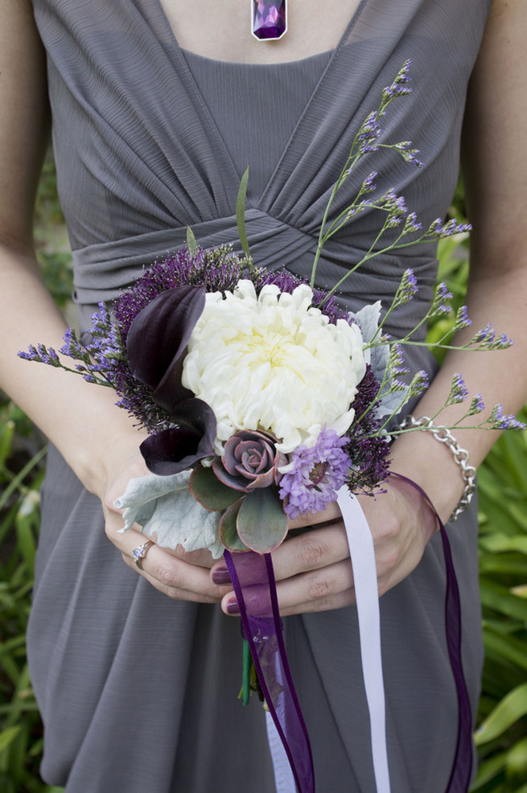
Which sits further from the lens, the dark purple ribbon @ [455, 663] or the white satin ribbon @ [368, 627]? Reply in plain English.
As for the white satin ribbon @ [368, 627] and the dark purple ribbon @ [455, 663], the farther away is the dark purple ribbon.

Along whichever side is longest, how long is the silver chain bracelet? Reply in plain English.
In the real world, the longest dimension of the silver chain bracelet is about 73 mm.

